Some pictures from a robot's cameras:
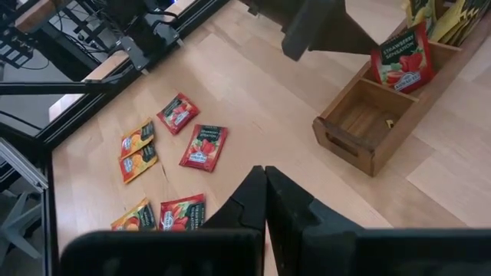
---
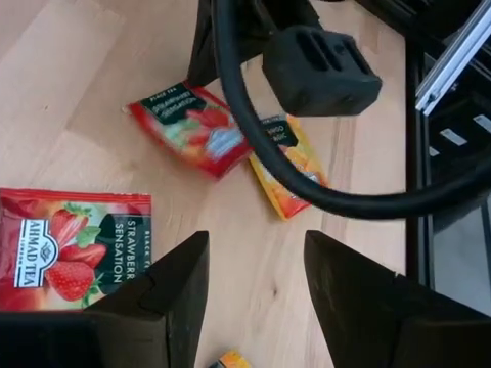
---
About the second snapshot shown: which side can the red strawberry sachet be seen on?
left
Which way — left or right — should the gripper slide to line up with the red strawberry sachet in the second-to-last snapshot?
right
